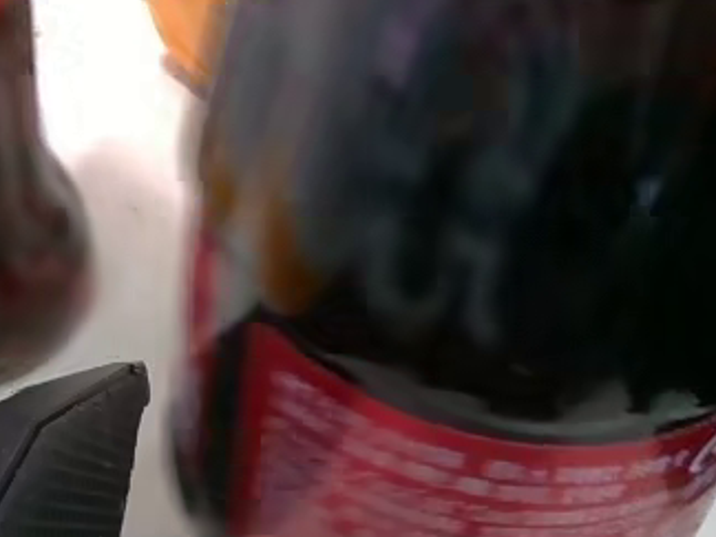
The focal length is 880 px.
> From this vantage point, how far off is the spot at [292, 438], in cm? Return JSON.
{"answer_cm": 6.8}
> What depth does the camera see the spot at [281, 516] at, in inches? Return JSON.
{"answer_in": 2.9}
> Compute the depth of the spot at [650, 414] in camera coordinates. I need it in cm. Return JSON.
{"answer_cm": 6.4}
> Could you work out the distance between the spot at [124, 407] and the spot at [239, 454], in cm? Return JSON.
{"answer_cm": 2.7}
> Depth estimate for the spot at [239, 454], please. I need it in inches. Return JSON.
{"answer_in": 2.9}
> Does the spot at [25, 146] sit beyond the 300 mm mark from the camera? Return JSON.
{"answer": false}
